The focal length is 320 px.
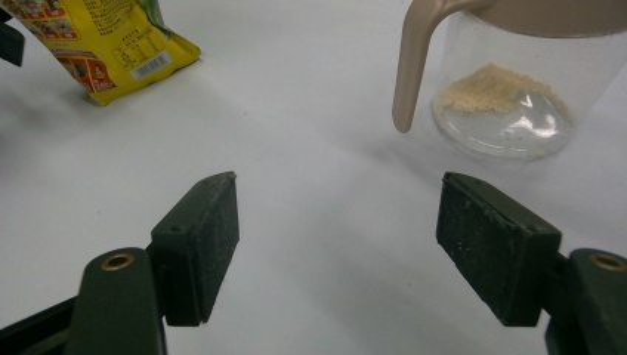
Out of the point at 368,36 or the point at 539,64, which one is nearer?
the point at 539,64

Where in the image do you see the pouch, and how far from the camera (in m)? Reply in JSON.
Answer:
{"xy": [102, 45], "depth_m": 0.236}

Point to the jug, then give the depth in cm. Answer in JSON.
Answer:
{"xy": [510, 89], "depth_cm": 15.1}

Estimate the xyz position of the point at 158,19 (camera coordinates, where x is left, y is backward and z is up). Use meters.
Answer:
(0.125, -0.260, 0.128)

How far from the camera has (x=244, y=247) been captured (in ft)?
0.57

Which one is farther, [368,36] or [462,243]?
[368,36]

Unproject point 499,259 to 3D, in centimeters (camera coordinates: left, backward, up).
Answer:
(-4.2, -7.3, -1.9)

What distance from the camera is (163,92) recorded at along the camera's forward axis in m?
0.27

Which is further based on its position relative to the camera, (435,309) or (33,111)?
(33,111)

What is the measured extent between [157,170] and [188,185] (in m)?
0.03

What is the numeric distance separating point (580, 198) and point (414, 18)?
12.3cm

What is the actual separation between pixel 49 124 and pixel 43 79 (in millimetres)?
83

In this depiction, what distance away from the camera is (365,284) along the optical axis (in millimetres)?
151

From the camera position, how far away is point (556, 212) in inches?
6.20

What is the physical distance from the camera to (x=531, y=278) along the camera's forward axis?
6.8cm

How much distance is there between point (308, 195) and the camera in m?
0.19

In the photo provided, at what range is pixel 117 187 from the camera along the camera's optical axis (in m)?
0.21

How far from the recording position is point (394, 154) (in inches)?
7.66

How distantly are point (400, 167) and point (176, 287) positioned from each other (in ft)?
0.48
